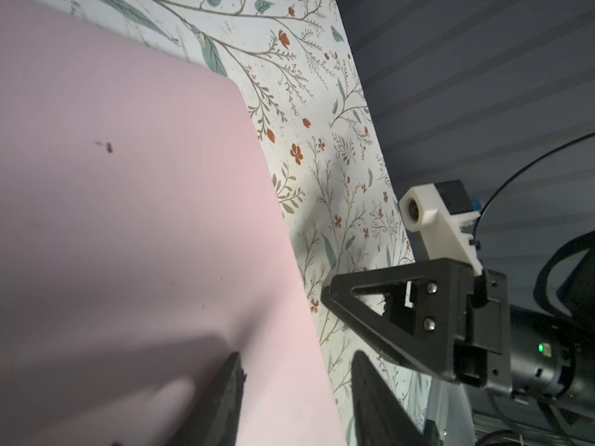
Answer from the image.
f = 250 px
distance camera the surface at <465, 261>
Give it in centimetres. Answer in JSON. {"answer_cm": 17.8}
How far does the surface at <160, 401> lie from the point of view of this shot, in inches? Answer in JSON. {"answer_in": 3.5}
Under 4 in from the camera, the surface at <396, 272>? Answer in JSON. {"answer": false}
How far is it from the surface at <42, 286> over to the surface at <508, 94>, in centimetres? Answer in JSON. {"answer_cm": 48.9}
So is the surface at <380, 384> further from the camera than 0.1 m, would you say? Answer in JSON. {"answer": false}
